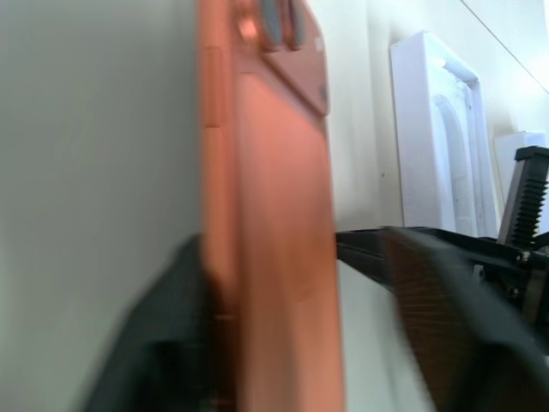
Q: distance between point (374, 147) and point (286, 51)? Give it in millimeters.
Answer: roughly 98 mm
What depth does the camera see point (356, 252) at? Give it in millimeters.
Answer: roughly 161 mm
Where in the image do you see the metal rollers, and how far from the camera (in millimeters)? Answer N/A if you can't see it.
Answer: N/A
